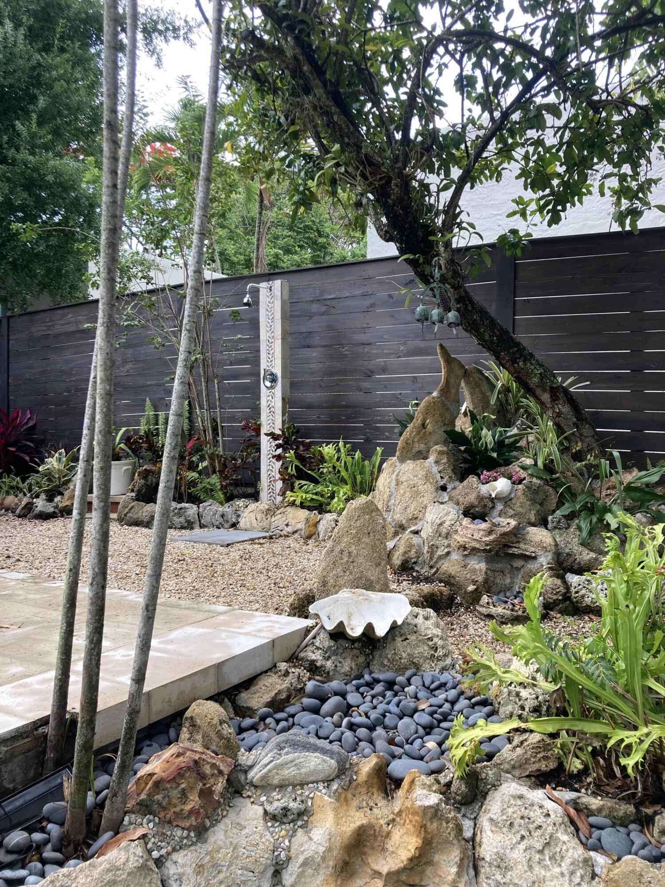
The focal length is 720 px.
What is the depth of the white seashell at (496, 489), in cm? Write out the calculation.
Opposite edges: (489, 492), (511, 483)
True size ≈ 11.9 cm
Size in the image = √((511 − 489)² + (492 − 483)²) = 24 px
Depth = focal length × true size ÷ size in the image = 720 × 11.9 ÷ 24 = 357.0 cm
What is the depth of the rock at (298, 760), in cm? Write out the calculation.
Opposite edges: (248, 770), (346, 767)
True size ≈ 26.1 cm
Size in the image = √((346 − 248)² + (770 − 767)²) = 98 px
Depth = focal length × true size ÷ size in the image = 720 × 26.1 ÷ 98 = 191.8 cm
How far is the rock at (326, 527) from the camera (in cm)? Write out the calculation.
Opposite edges: (331, 513), (321, 542)
True size ≈ 20.9 cm
Size in the image = √((331 − 321)² + (542 − 513)²) = 31 px
Depth = focal length × true size ÷ size in the image = 720 × 20.9 ÷ 31 = 485.4 cm
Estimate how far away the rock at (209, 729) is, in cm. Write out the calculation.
Opposite edges: (181, 730), (239, 746)
True size ≈ 16.9 cm
Size in the image = √((239 − 181)² + (746 − 730)²) = 60 px
Depth = focal length × true size ÷ size in the image = 720 × 16.9 ÷ 60 = 202.8 cm
